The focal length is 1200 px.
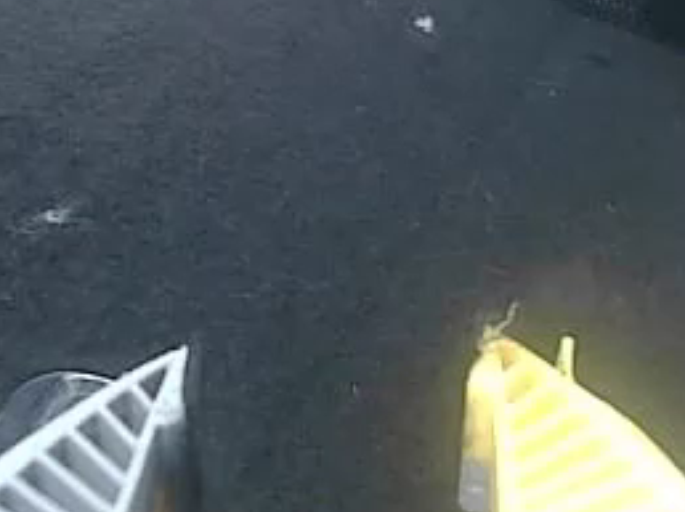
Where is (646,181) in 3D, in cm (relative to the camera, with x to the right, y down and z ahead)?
(8.8, -2.2, 35.0)

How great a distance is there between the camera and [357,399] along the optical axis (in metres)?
0.262

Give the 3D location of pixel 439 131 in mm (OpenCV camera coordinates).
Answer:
(27, -35, 337)

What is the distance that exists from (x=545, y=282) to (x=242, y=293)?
0.081m

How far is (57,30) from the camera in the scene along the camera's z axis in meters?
0.316

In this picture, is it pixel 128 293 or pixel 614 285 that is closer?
pixel 128 293

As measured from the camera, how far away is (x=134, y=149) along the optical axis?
0.964 ft

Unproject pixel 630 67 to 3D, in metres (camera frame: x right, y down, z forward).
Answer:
(0.094, -0.061, 0.390)

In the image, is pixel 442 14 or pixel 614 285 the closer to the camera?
pixel 614 285

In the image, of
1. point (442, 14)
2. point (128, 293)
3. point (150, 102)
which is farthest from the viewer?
point (442, 14)

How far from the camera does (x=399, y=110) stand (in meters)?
0.339

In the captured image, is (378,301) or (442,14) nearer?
(378,301)

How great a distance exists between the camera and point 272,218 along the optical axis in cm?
29.3

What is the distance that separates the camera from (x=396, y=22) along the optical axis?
1.211 ft

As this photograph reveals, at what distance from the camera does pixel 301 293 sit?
0.278 metres

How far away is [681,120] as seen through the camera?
37.7cm

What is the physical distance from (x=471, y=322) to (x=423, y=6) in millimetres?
131

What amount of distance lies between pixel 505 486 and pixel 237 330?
15.8cm

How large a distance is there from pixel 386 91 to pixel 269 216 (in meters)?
0.069

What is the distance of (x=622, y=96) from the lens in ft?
1.239

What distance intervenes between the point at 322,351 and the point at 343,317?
0.041 feet

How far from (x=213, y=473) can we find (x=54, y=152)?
91 mm

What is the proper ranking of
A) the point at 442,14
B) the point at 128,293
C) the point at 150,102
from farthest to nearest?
the point at 442,14
the point at 150,102
the point at 128,293
